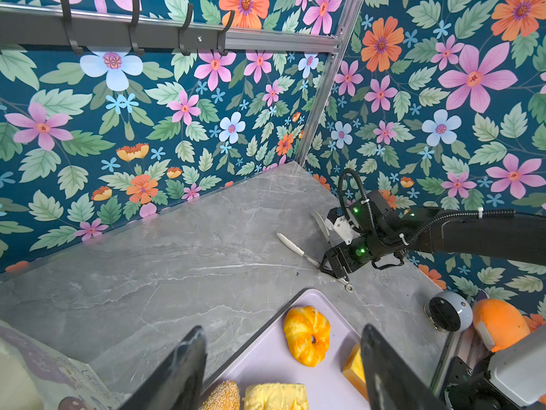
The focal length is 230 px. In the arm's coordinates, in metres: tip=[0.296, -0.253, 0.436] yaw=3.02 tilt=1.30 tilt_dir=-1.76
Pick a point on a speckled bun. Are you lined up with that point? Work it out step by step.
Speckled bun: pixel (224, 390)
Where the gripper would land if lowered vertically: below the image
Error right in the image ≈ -0.007 m
Error up in the image ≈ 0.052 m
Image right, in the arm's axes = (cos(yaw), sin(yaw)) = (cos(3.02), sin(3.02)) = (-0.993, 0.121)
Image up, in the arm's axes = (-sin(yaw), cos(yaw)) = (-0.121, -0.993)
Move = error right * image right + error up * image up = -0.007 * (-0.993, 0.121) + 0.052 * (-0.121, -0.993) = (0.001, -0.052) m
Goal = tip + move = (0.296, -0.253) + (0.001, -0.052) = (0.297, -0.305) m
Distance to move = sqrt(0.001^2 + (-0.052)^2) = 0.052 m
Lined up (within 0.02 m)? 0.052 >= 0.02, so no
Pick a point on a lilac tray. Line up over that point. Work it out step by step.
Lilac tray: pixel (263, 362)
Where the gripper would land if lowered vertically: below the image
Error right in the image ≈ 0.062 m
Error up in the image ≈ 0.105 m
Image right, in the arm's axes = (cos(yaw), sin(yaw)) = (cos(3.02), sin(3.02)) = (-0.993, 0.121)
Image up, in the arm's axes = (-sin(yaw), cos(yaw)) = (-0.121, -0.993)
Move = error right * image right + error up * image up = 0.062 * (-0.993, 0.121) + 0.105 * (-0.121, -0.993) = (-0.074, -0.097) m
Goal = tip + move = (0.296, -0.253) + (-0.074, -0.097) = (0.222, -0.350) m
Distance to move = sqrt((-0.074)^2 + (-0.097)^2) = 0.122 m
Lined up before moving (within 0.02 m)? 0.122 >= 0.02, so no
